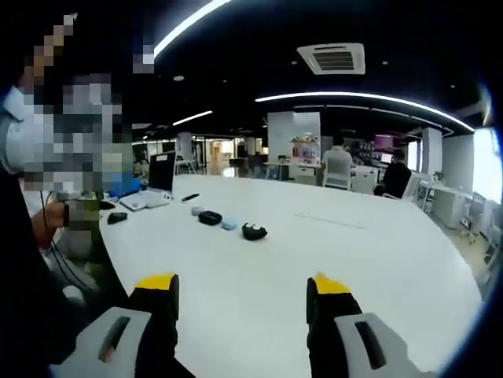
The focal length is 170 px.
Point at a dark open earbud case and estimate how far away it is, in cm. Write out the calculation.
Pixel: (254, 231)
Endpoints: (242, 231), (266, 231)
Size in the image = 266 - 242 = 24 px
True size: about 6.6 cm
Distance = focal length * true size / size in the image = 170 * 6.6 / 24 = 46.8 cm
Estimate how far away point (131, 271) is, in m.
0.287
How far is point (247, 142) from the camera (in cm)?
558.2
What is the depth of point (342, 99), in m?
3.341
